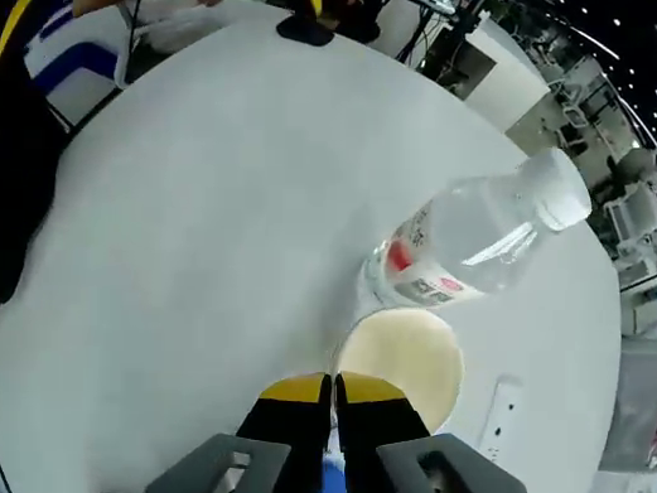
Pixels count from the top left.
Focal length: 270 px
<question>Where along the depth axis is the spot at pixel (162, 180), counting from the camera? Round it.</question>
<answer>21 centimetres</answer>
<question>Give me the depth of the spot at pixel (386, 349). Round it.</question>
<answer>13 centimetres</answer>
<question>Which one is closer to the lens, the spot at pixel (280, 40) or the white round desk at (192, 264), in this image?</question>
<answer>the white round desk at (192, 264)</answer>
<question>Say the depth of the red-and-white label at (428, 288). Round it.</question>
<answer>14 centimetres</answer>
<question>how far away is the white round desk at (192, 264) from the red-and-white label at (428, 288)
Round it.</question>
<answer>17 centimetres</answer>
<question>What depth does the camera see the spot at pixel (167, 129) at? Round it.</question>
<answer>23 centimetres</answer>
